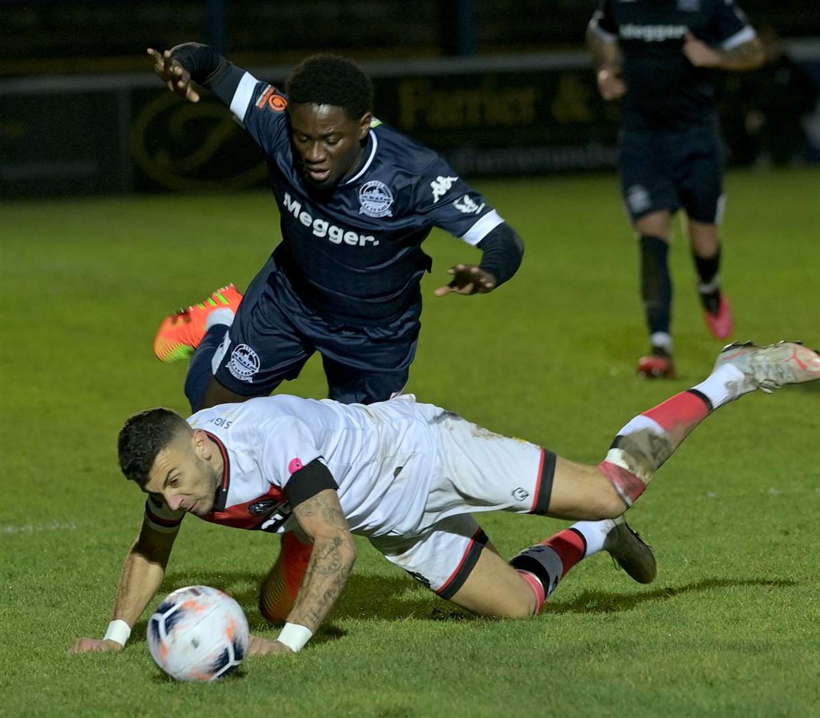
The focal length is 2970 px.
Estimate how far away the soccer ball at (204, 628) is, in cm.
882.8
